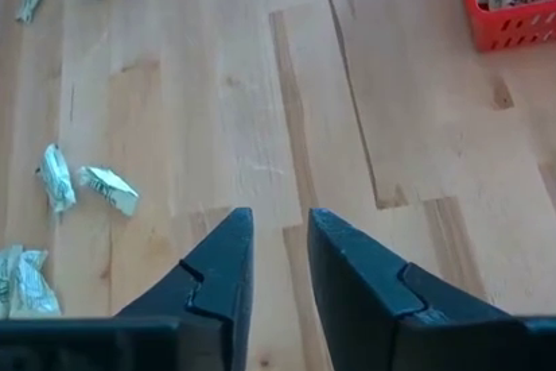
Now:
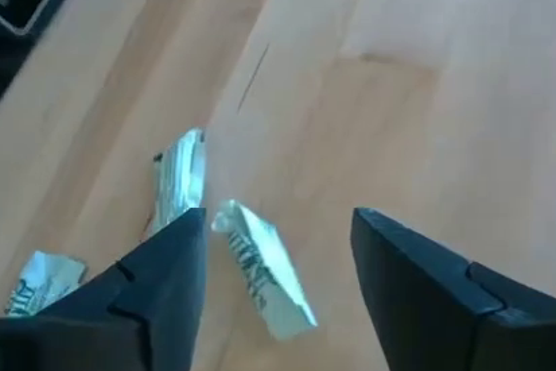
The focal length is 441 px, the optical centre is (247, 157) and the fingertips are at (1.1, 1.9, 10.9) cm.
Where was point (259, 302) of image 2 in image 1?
[112, 202]
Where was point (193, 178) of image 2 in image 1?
[60, 168]
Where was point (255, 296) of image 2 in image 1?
[109, 200]
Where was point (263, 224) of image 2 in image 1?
[103, 170]
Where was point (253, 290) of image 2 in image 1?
[108, 198]
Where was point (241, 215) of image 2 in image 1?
[91, 171]
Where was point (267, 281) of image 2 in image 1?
[112, 191]
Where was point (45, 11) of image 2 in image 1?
out of view
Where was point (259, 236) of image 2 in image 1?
[102, 176]
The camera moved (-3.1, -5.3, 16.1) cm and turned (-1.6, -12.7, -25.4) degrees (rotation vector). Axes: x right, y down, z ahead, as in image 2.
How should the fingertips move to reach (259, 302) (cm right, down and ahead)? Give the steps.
Same point in image 1: (112, 202)
Lens distortion: small
Without the rotation = (112, 202) rotated by (1.6, 12.7, 25.4) degrees = (208, 150)
Parallax in y = 150 − 302 = -152 px
Pixels from centre = 150 − 157 = -7 px
Depth = (focal length × move down − pixels from centre × move ahead) ÷ parallax = (441 × (-5.3) − (-7) × 16.1) ÷ (-152) = (-2337.3 − (-112.7)) ÷ (-152) = -2224.6 ÷ (-152) = 14.6 cm
Right of the camera = (x − centre x) × depth ÷ focal length = (259 − 247) × 14.6 ÷ 441 = 0.4 cm
Down from the camera = (y − centre y) × depth ÷ focal length = (302 − 157) × 14.6 ÷ 441 = 4.8 cm
Offset = (right, down, depth) − fingertips = (0.4, 4.8, 14.6) − (1.1, 1.9, 10.9) = (-0.7, 2.9, 3.7) cm
If I closed now, would that point be between the fingertips? no
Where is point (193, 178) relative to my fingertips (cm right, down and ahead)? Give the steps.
Same point in image 1: (60, 168)
Lens distortion: small
Without the rotation = (60, 168) rotated by (1.6, 12.7, 25.4) degrees = (179, 100)
Parallax in y = 100 − 178 = -78 px
Pixels from centre = 100 − 157 = -57 px
Depth = (focal length × move down − pixels from centre × move ahead) ÷ parallax = (441 × (-5.3) − (-57) × 16.1) ÷ (-78) = (-2337.3 − (-917.7)) ÷ (-78) = -1419.6 ÷ (-78) = 18.2 cm
Right of the camera = (x − centre x) × depth ÷ focal length = (193 − 247) × 18.2 ÷ 441 = -2.2 cm
Down from the camera = (y − centre y) × depth ÷ focal length = (178 − 157) × 18.2 ÷ 441 = 0.9 cm
Offset = (right, down, depth) − fingertips = (-2.2, 0.9, 18.2) − (1.1, 1.9, 10.9) = (-3.3, -1.0, 7.3) cm
If I closed now, would that point be between the fingertips? no
